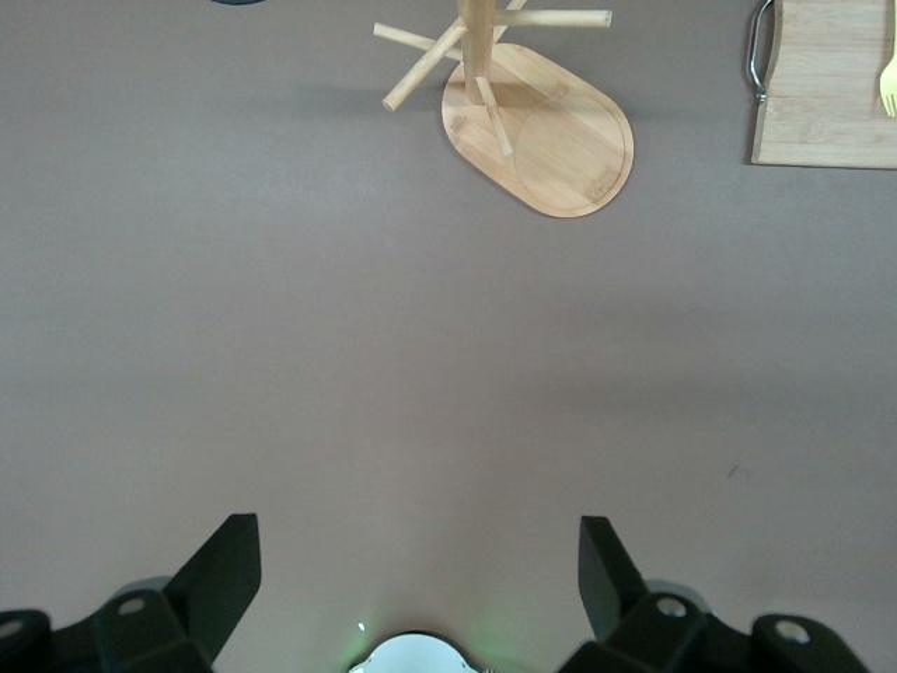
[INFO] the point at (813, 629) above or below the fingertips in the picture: Below
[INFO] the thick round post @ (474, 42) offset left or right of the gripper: Right by 2.5 centimetres
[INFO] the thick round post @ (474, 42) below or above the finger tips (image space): Above
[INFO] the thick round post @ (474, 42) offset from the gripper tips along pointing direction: 24.5 centimetres
